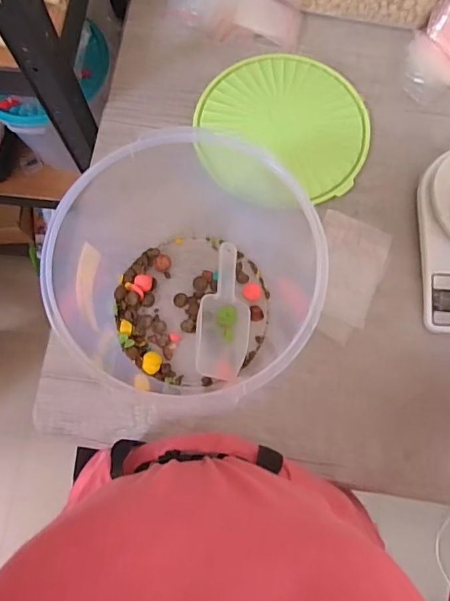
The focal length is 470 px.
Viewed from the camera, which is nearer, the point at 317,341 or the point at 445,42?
the point at 317,341

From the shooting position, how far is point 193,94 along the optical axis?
0.599m

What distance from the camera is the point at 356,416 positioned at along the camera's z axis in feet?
1.658

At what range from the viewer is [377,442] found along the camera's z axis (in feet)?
1.638

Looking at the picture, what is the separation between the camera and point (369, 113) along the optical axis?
572 mm

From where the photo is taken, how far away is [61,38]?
49.4 centimetres

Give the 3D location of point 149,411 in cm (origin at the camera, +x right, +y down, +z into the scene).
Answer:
(-7.9, 11.5, 49.5)

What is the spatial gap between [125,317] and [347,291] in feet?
0.806

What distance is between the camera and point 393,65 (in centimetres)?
58.0

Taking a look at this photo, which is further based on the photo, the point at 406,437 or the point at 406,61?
the point at 406,61

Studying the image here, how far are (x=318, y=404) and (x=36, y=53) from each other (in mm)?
474

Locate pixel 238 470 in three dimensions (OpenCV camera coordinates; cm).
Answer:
(1.0, 12.3, 35.0)

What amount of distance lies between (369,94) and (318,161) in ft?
0.373

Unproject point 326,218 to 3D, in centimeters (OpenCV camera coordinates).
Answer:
(11.6, -9.4, 54.2)

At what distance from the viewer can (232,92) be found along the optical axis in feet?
1.911

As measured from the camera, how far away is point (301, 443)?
49.9cm

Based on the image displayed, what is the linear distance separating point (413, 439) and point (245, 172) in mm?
330

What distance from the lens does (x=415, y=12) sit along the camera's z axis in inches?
23.00

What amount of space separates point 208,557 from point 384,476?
0.306m
